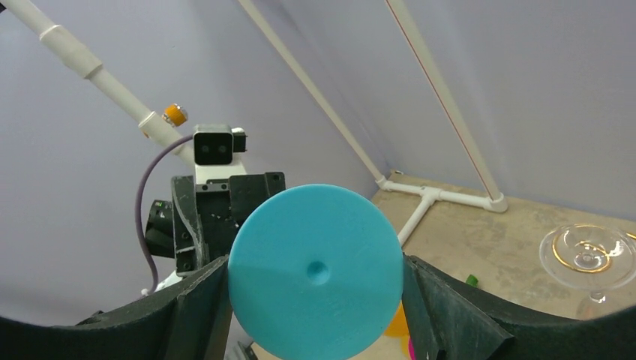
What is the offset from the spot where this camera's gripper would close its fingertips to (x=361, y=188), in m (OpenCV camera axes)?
(0.128, -0.012, 0.946)

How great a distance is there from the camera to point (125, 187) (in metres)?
0.735

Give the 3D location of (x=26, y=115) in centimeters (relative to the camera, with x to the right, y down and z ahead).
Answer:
(-58.0, -13.4, 62.7)

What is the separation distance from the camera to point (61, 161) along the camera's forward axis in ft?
2.188

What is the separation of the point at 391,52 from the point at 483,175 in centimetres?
33.2

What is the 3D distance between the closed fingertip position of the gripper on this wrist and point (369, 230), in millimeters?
27

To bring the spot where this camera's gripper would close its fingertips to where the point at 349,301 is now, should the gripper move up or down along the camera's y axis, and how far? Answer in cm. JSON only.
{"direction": "down", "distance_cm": 2.0}

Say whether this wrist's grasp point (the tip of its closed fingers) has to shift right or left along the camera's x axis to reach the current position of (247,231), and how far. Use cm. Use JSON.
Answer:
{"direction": "left", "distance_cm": 2.9}

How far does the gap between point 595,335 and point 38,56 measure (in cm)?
86.8

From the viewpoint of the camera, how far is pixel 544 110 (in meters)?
0.563

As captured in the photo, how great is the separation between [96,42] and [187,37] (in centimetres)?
18.2

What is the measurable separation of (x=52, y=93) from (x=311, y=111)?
59.3 centimetres

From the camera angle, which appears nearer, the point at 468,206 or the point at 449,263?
the point at 449,263

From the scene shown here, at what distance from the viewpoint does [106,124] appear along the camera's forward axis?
0.698m

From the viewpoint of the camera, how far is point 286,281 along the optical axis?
127 millimetres

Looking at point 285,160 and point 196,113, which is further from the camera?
point 285,160

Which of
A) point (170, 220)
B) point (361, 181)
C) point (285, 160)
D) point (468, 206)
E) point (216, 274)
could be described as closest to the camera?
point (216, 274)

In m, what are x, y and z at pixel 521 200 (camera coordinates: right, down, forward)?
(0.463, 0.038, 0.758)

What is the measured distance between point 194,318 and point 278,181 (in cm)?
28.4

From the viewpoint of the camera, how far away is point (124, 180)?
0.731 metres

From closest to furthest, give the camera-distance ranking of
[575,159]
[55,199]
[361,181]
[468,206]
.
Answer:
1. [575,159]
2. [55,199]
3. [468,206]
4. [361,181]

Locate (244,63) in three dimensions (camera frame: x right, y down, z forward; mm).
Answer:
(-202, -309, 829)

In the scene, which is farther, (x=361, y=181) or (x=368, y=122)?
(x=361, y=181)

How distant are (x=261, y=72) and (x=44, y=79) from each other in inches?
17.82

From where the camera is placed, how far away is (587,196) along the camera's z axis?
0.631m

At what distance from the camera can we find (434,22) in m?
0.586

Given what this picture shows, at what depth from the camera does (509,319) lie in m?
0.060
